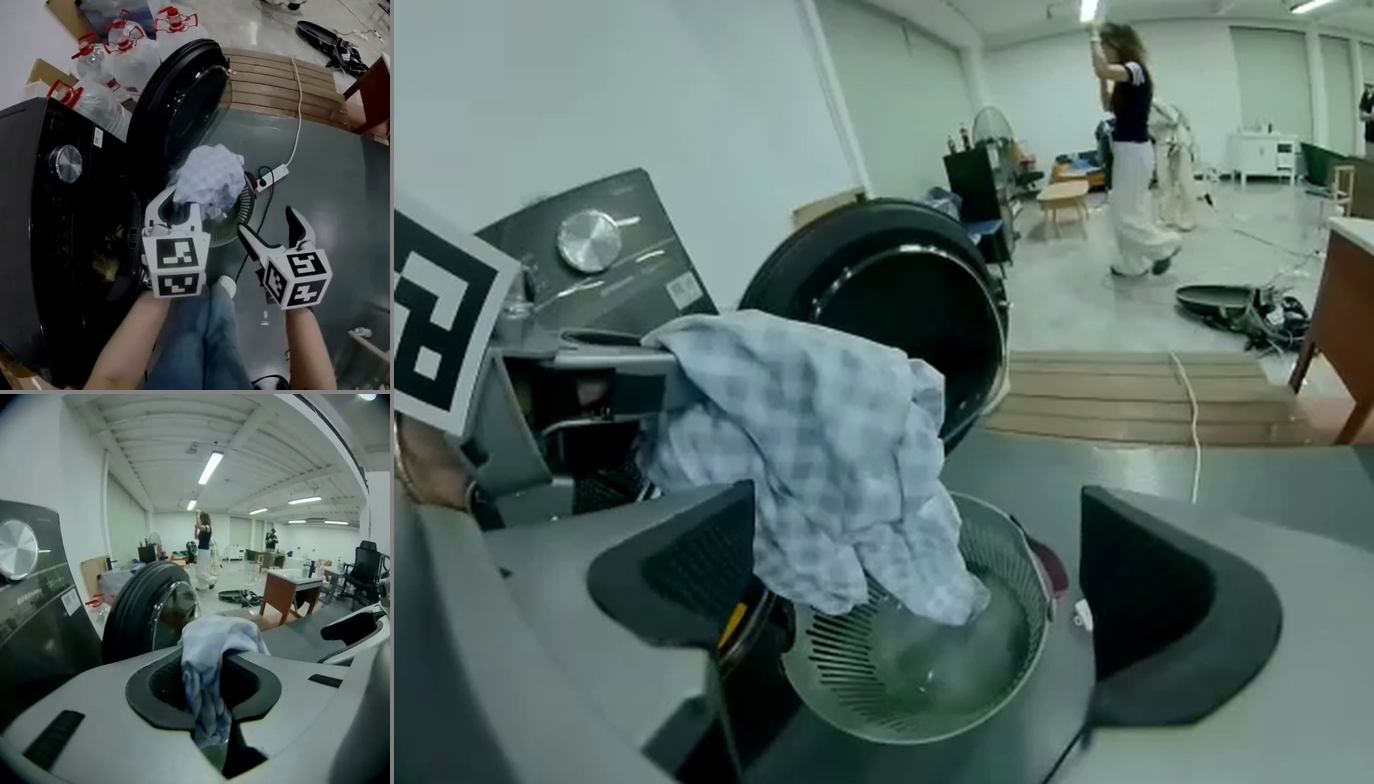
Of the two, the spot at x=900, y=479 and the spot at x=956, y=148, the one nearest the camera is the spot at x=900, y=479.
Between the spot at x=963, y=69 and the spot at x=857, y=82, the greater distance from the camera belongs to the spot at x=963, y=69.
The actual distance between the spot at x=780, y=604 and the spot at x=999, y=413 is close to 0.87 m.
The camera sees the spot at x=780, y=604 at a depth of 0.50 m.
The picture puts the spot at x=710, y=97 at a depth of 0.93 m.
